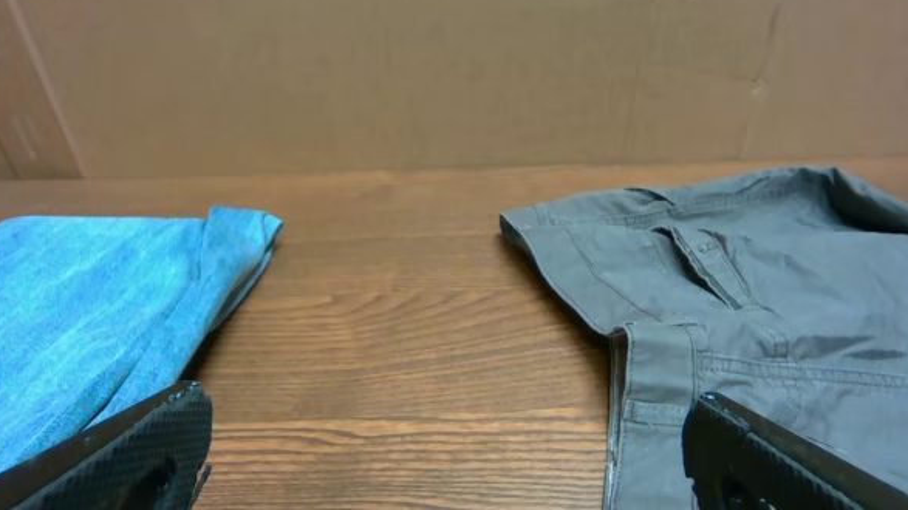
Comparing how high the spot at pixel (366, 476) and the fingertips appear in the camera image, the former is lower.
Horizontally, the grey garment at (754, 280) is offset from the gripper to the right.
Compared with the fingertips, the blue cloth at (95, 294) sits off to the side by 0.260 m left.
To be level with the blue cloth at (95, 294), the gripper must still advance 0.234 m.
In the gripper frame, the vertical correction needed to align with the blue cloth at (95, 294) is 0.127 m down.
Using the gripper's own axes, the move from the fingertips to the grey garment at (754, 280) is 0.219 m right, 0.118 m down and 0.240 m forward.
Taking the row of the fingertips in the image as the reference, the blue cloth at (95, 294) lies above it.
